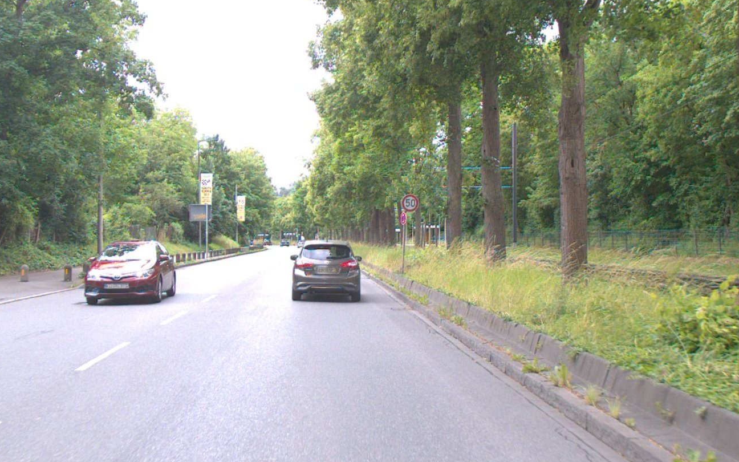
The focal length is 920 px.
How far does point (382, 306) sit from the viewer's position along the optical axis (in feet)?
71.9

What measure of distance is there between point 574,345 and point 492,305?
17.2 feet

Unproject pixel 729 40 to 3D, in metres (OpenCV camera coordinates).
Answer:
(15.10, -7.64, 39.26)

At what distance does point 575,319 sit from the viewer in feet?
37.7

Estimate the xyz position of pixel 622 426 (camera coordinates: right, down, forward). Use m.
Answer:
(1.98, 1.45, 7.24)

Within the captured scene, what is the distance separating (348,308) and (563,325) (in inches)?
390

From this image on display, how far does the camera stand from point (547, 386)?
9344 mm

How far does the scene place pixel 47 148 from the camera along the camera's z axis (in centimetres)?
3322

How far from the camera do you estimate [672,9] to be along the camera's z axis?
1384 centimetres

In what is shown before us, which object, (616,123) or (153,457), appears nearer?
(153,457)

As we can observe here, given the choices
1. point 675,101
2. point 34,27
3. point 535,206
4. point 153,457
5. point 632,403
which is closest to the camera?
point 153,457

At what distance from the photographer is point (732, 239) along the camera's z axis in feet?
143

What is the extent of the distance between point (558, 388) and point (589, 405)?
884 millimetres

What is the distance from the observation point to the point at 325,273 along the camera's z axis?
22.7m

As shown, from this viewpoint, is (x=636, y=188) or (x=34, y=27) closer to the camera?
(x=34, y=27)

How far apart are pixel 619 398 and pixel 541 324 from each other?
152 inches

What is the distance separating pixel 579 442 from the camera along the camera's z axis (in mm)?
7300

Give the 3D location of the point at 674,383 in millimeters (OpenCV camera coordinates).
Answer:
(2472, 1179, 7554)

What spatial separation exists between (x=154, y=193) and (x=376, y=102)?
4883 centimetres

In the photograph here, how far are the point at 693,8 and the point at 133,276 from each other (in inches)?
552

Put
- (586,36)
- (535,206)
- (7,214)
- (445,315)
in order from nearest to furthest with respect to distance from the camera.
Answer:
(586,36), (445,315), (7,214), (535,206)

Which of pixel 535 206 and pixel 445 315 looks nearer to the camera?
pixel 445 315

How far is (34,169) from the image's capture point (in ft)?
110
